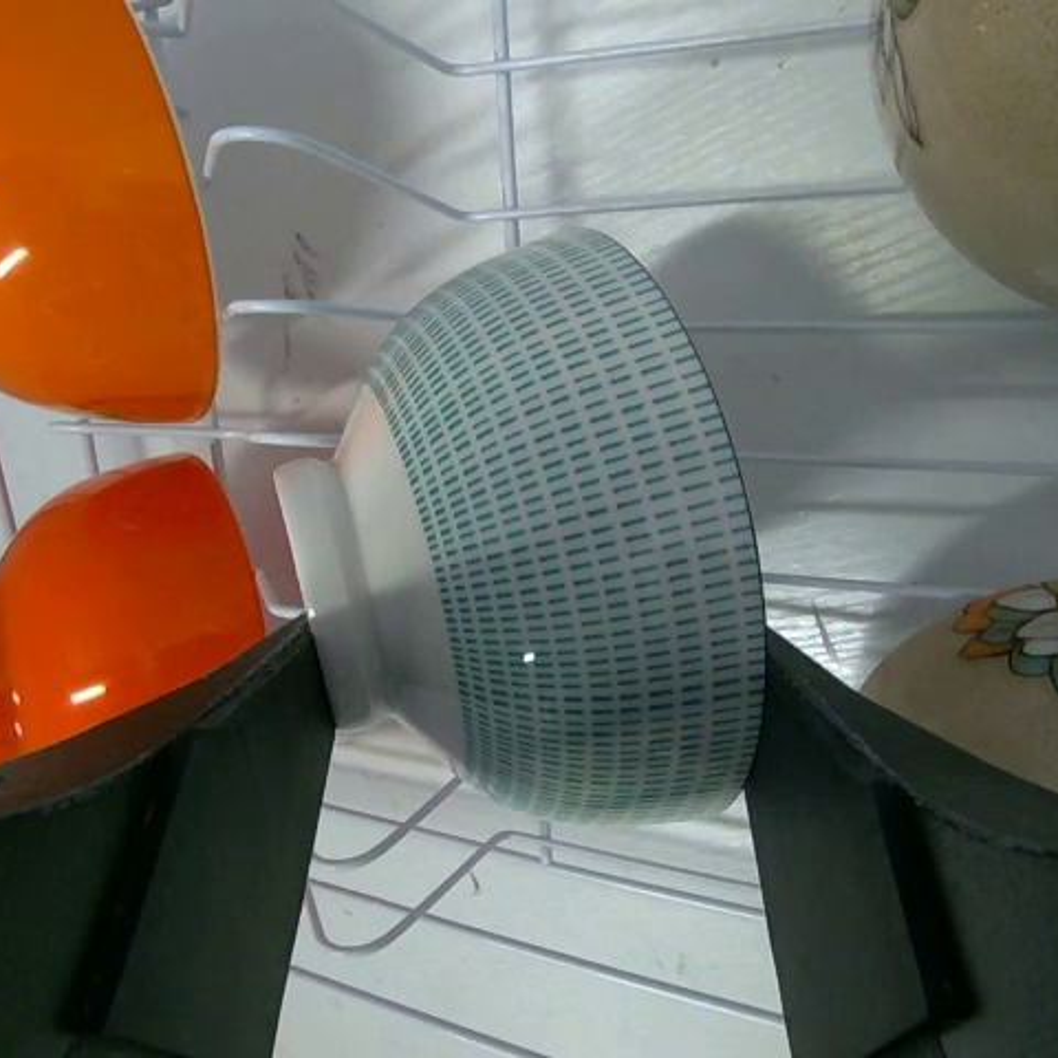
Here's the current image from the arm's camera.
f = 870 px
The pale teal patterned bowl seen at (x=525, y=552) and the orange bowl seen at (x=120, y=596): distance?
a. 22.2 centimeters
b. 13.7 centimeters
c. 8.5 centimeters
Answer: b
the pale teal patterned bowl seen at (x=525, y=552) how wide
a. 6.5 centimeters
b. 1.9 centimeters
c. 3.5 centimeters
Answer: a
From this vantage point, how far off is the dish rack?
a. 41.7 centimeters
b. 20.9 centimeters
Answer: b
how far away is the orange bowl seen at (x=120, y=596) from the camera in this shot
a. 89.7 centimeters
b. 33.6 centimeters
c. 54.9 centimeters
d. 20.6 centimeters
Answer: d
